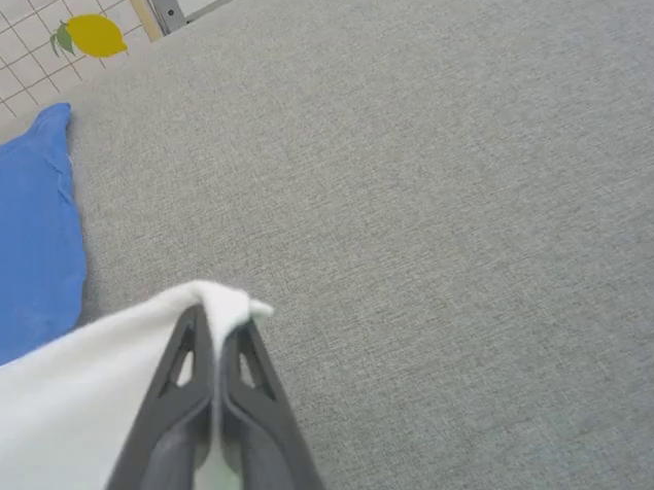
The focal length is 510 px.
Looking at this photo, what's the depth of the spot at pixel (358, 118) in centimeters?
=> approx. 29.2 centimeters
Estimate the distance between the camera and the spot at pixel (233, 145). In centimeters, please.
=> approx. 29.6 centimeters
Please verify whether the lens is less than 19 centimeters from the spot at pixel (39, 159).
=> no
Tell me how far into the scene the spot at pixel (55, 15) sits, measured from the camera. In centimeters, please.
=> approx. 78.5 centimeters
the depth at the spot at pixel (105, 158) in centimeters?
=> approx. 31.7 centimeters
